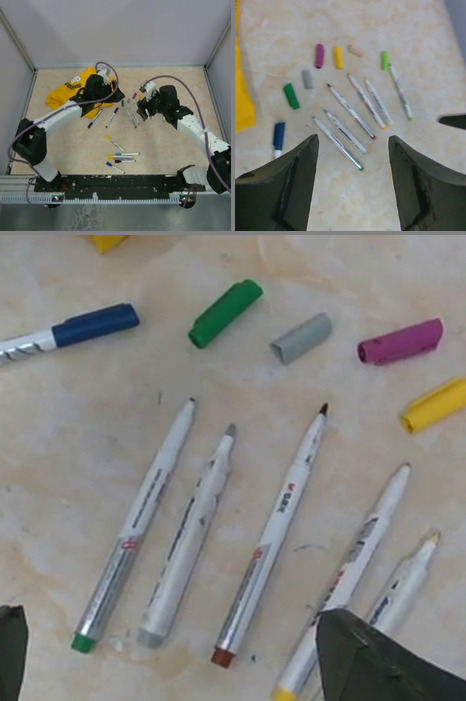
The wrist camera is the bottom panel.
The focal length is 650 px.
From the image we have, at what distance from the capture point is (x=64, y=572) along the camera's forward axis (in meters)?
0.297

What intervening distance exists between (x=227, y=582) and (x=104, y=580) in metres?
0.057

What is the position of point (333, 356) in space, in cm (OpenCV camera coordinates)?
(5.0, -5.5, 33.6)

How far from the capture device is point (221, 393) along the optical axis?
12.83 inches

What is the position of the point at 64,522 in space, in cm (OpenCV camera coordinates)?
(-8.0, 2.6, 30.3)

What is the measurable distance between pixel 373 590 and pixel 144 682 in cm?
11.5

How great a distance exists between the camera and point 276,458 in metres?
0.320

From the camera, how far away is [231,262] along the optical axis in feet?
1.129

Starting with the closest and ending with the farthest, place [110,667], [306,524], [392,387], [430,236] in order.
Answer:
[110,667] < [306,524] < [392,387] < [430,236]

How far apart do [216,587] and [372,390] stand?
0.412 ft

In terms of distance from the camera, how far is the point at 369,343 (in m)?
0.329

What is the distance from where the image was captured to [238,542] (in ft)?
1.010

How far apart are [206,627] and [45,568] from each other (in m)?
0.080

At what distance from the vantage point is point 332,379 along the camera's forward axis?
13.10 inches

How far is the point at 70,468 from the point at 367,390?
5.96 inches

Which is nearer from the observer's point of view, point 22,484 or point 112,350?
point 22,484

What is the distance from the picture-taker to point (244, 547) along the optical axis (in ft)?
1.010

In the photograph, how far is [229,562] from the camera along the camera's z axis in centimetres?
30.5

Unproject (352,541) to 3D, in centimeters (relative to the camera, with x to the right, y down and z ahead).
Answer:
(5.7, 3.5, 31.3)

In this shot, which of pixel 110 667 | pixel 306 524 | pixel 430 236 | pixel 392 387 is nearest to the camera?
pixel 110 667

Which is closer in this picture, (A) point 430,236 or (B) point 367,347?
(B) point 367,347

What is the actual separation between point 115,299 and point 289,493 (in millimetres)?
132

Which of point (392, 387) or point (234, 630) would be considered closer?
point (234, 630)
